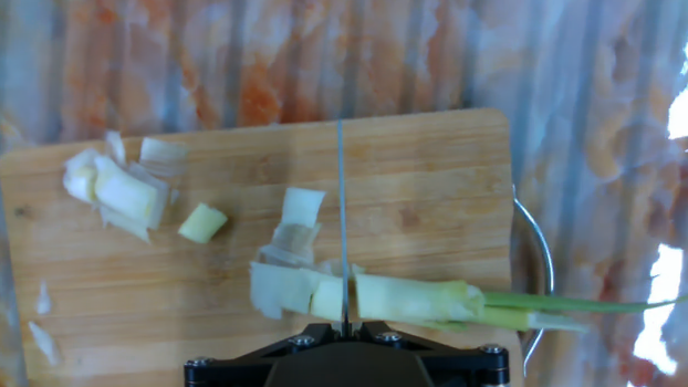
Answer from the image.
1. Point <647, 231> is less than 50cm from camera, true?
Yes
